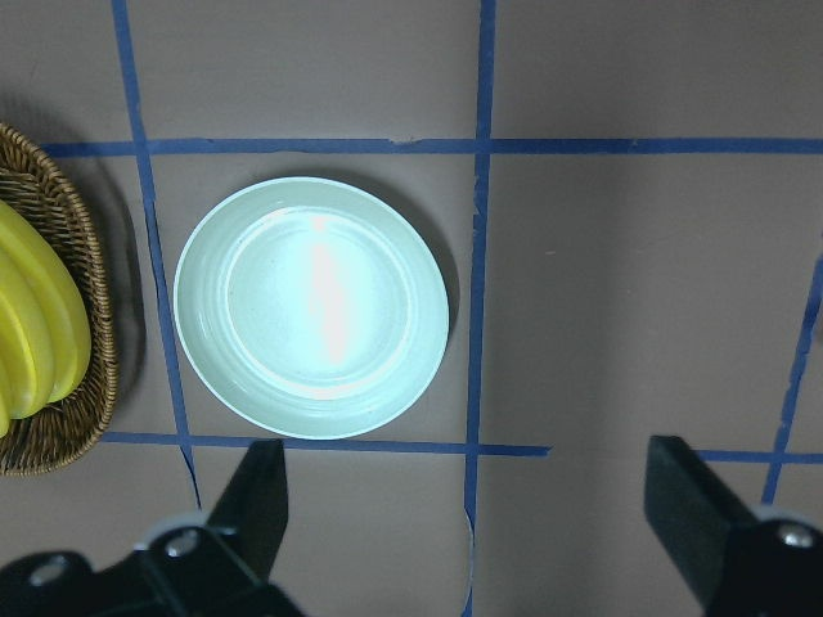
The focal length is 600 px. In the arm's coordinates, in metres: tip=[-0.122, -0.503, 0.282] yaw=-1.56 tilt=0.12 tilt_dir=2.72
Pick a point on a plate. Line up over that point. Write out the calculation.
Plate: at (313, 305)
Spot straight below the gripper: (465, 239)
Gap right in the picture ≈ -0.112 m
Gap up in the picture ≈ -0.047 m
Picture right, in the arm's axes = (cos(yaw), sin(yaw)) = (cos(-1.56), sin(-1.56)) = (0.011, -1.000)
Picture up, in the arm's axes = (-sin(yaw), cos(yaw)) = (1.000, 0.011)
Move = gap right × picture right + gap up × picture up = -0.112 × (0.011, -1.000) + (-0.047) × (1.000, 0.011) = (-0.048, 0.111) m
Goal = tip + move = (-0.122, -0.503) + (-0.048, 0.111) = (-0.170, -0.392) m
Length of the move = √((-0.048)² + 0.111²) = 0.121 m
Lined up to begin with (within 0.02 m)? 0.121 ≥ 0.02, so no
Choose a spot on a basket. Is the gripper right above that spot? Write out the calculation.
Basket: at (44, 442)
Spot straight below the gripper: (465, 239)
Gap right in the picture ≈ -0.334 m
Gap up in the picture ≈ -0.155 m
Picture right, in the arm's axes = (cos(yaw), sin(yaw)) = (cos(-1.56), sin(-1.56)) = (0.011, -1.000)
Picture up, in the arm's axes = (-sin(yaw), cos(yaw)) = (1.000, 0.011)
Move = gap right × picture right + gap up × picture up = -0.334 × (0.011, -1.000) + (-0.155) × (1.000, 0.011) = (-0.159, 0.332) m
Goal = tip + move = (-0.122, -0.503) + (-0.159, 0.332) = (-0.281, -0.171) m
Length of the move = √((-0.159)² + 0.332²) = 0.368 m
Lined up (within 0.02 m)? 0.368 ≥ 0.02, so no
